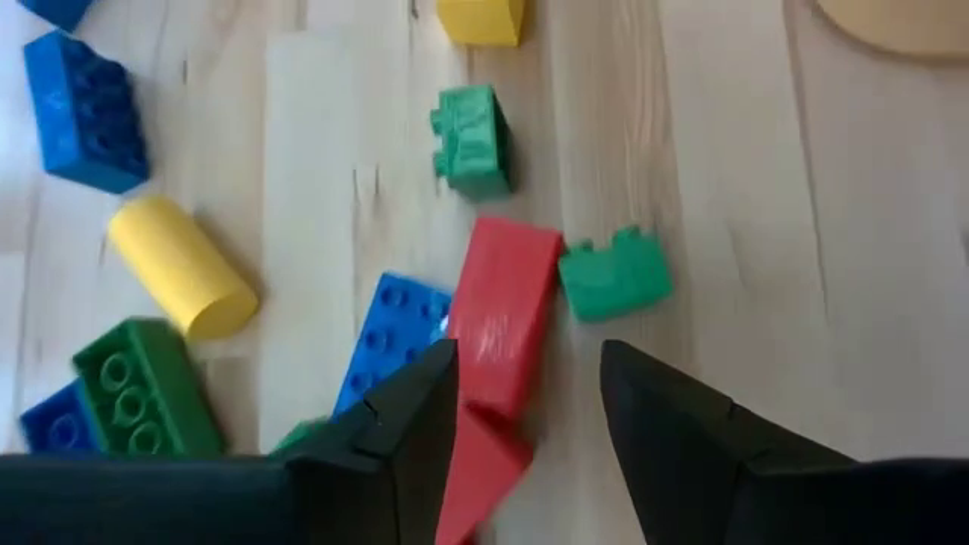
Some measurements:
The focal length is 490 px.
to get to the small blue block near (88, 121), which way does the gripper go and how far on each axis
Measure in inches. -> 7 inches left; 2 inches up; 5 inches forward
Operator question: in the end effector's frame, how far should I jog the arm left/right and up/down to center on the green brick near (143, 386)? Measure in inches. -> 6 inches left; 2 inches down
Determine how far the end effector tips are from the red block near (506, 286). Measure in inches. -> approx. 2 inches
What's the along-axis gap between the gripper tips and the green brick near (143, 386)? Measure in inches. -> approx. 3 inches
